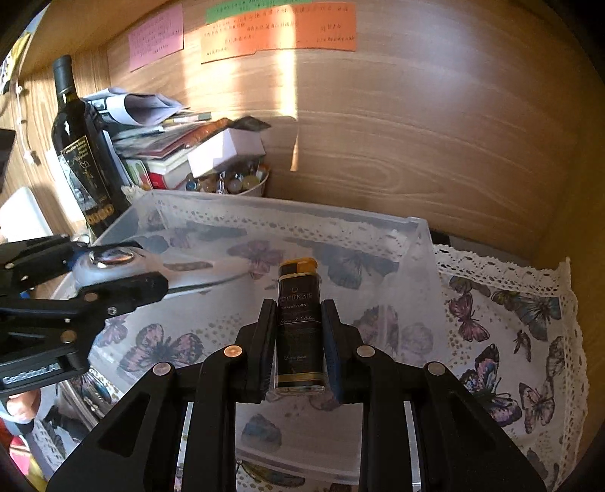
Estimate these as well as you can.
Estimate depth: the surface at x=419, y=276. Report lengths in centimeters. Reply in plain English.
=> Looking through the camera, the surface at x=419, y=276 is about 13.0 centimeters away.
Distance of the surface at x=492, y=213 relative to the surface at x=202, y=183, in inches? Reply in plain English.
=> The actual distance between the surface at x=202, y=183 and the surface at x=492, y=213 is close to 13.7 inches.
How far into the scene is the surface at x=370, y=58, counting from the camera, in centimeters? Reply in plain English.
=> The distance from the camera to the surface at x=370, y=58 is 16.1 centimeters.
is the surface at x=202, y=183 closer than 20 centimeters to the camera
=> No
